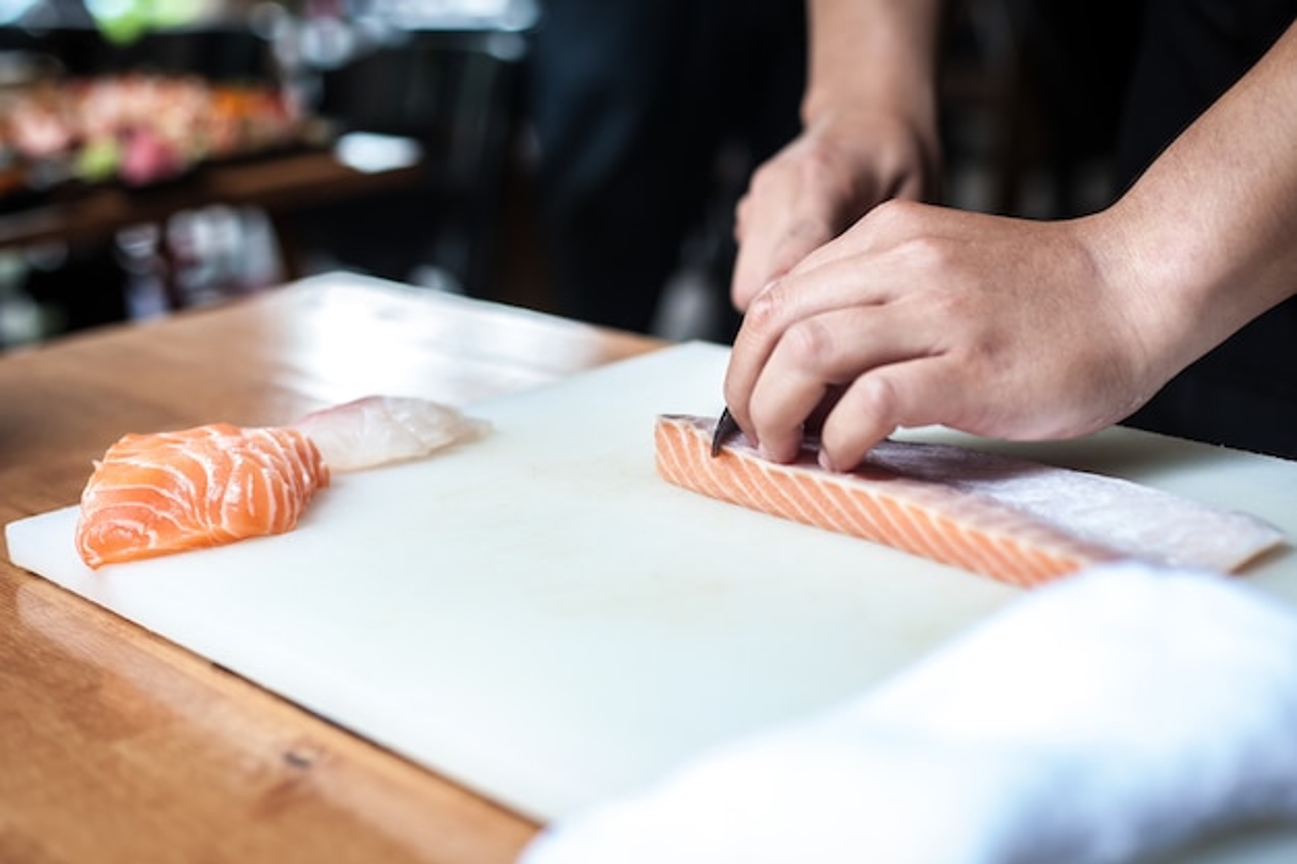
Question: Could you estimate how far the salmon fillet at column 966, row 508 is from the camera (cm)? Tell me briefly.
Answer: 68.5 centimetres, roughly.

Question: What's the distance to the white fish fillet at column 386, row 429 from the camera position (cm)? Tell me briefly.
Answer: 79.8 centimetres or so.

